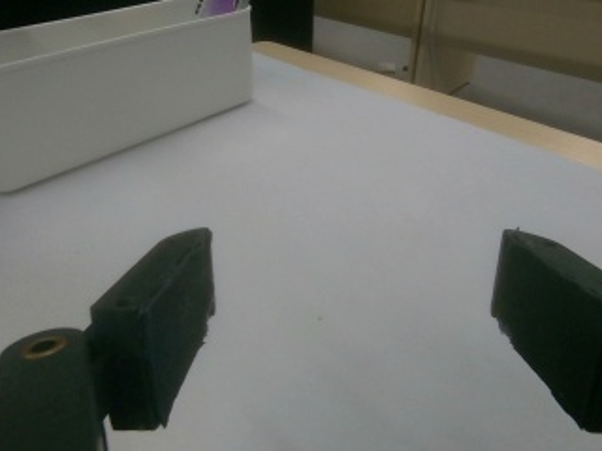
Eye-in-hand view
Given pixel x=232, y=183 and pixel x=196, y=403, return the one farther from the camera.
pixel x=232, y=183
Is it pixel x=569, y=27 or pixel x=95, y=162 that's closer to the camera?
pixel x=95, y=162
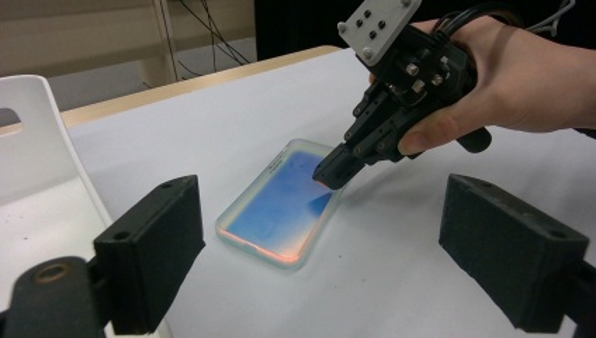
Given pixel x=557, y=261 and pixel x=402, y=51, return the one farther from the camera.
pixel x=402, y=51
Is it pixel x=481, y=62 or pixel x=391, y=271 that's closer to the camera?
pixel x=481, y=62
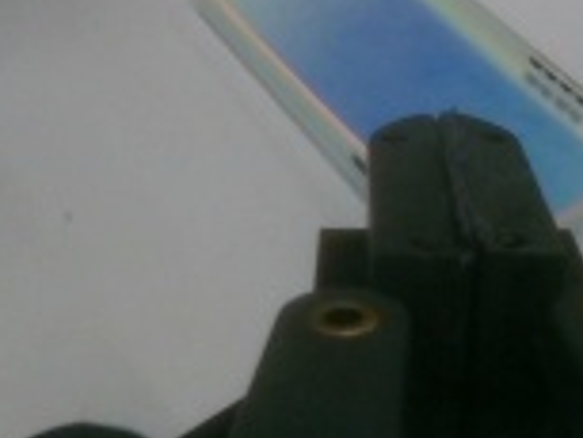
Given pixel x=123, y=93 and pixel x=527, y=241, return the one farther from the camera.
pixel x=123, y=93
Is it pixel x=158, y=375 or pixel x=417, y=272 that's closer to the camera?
pixel x=417, y=272
